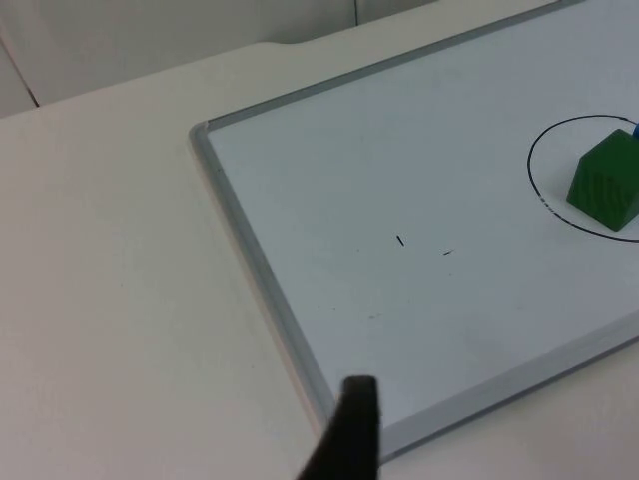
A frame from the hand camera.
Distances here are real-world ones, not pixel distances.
Give me the direct distance from point x=251, y=325 to point x=210, y=424. Roughly is fine.
The distance separating point x=251, y=325 and point x=210, y=424 is roughly 81 millimetres.
What's the straight distance from point x=28, y=296 over to point x=452, y=321? Roughly is fine.
The distance from point x=28, y=296 to point x=452, y=321 is 342 millimetres.
What's the range from the camera to point x=421, y=359? Roughly is fine.
The distance between the lens and point x=421, y=359 is 434 millimetres.
